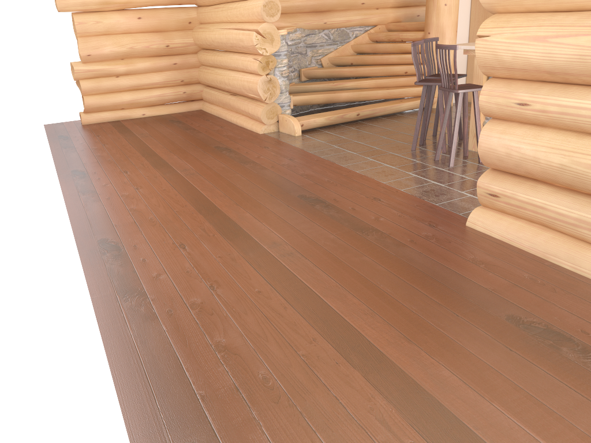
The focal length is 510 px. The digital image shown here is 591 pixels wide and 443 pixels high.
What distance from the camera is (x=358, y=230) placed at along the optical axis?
4.30 m

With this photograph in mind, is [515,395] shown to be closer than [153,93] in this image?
Yes

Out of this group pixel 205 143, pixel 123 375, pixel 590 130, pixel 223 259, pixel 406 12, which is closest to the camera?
pixel 123 375

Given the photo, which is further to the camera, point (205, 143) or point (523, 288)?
point (205, 143)

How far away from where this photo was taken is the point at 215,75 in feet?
31.0

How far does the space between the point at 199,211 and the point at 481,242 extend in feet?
8.45

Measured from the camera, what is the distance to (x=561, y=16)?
3286mm

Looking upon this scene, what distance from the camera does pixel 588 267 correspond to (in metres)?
3.35

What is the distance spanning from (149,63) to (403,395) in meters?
9.01

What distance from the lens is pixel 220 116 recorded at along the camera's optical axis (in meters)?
9.58

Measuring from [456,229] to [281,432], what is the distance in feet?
8.26

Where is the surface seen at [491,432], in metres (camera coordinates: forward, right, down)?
(2.19, 0.84, 0.91)

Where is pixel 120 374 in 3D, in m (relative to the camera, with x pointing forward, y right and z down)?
(2.70, -0.92, 0.81)

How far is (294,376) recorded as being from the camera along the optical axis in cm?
261

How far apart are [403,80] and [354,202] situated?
4.89 m

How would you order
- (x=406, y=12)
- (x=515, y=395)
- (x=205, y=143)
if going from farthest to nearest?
(x=406, y=12)
(x=205, y=143)
(x=515, y=395)

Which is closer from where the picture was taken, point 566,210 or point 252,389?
point 252,389

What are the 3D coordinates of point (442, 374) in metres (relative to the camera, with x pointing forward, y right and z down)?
(2.56, 0.74, 0.76)

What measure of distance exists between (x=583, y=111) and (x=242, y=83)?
5919mm

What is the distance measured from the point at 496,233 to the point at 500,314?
3.74 ft

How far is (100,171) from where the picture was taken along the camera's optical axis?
6.54 metres

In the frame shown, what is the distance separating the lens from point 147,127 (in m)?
9.12

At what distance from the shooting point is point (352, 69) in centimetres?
917
